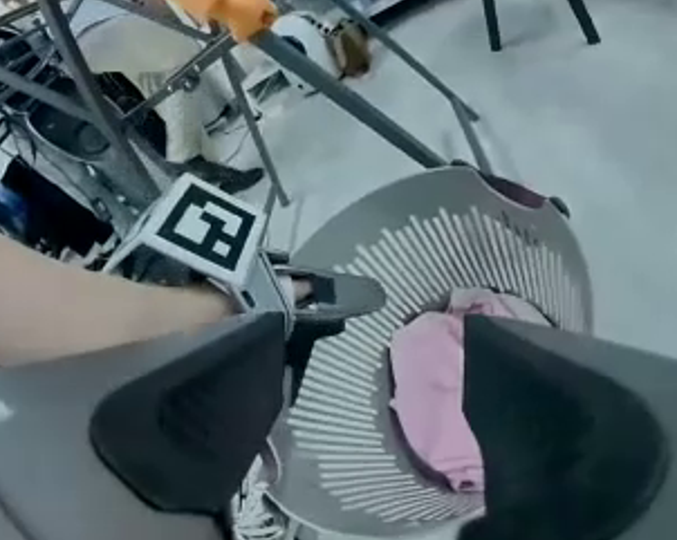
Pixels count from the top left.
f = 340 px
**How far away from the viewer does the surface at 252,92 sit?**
6.4 feet.

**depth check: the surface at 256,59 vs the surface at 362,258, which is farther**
The surface at 256,59.

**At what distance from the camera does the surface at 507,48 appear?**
2.8 feet.

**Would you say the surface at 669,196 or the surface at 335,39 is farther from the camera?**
The surface at 335,39.

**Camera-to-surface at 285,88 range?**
6.1 feet.

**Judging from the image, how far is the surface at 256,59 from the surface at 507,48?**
5.0 feet.

